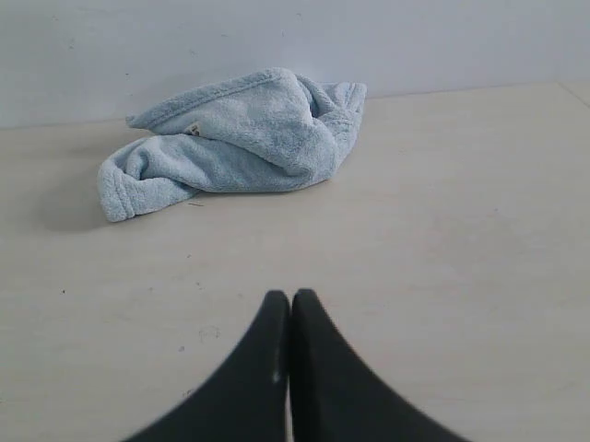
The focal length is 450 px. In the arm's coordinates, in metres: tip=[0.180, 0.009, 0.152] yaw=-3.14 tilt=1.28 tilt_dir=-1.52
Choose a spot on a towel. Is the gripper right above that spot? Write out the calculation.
Towel: at (235, 140)
Where the gripper would land: below the picture
Offset right in the picture ≈ -0.075 m
Offset up in the picture ≈ 0.343 m
Picture right, in the arm's axes = (cos(yaw), sin(yaw)) = (cos(-3.14), sin(-3.14)) = (-1.000, -0.002)
Picture up, in the arm's axes = (-sin(yaw), cos(yaw)) = (0.002, -1.000)
Move = offset right × picture right + offset up × picture up = -0.075 × (-1.000, -0.002) + 0.343 × (0.002, -1.000) = (0.076, -0.343) m
Target = tip + move = (0.180, 0.009) + (0.076, -0.343) = (0.256, -0.334) m
Distance to move = √(0.076² + (-0.343)²) = 0.351 m
Lined up (within 0.02 m)? 0.351 ≥ 0.02, so no
